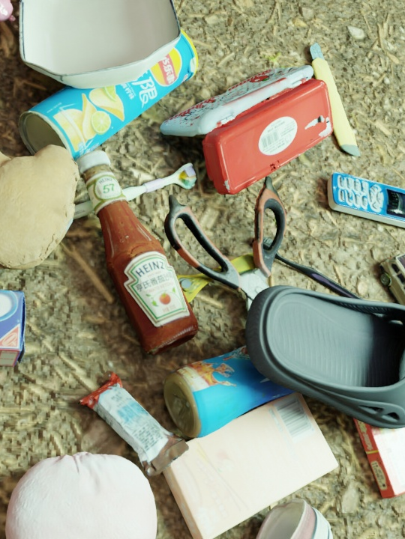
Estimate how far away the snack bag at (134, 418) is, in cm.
60.6
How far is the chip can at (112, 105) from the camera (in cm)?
73.4
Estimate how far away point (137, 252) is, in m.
0.634
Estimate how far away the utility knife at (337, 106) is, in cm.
89.5
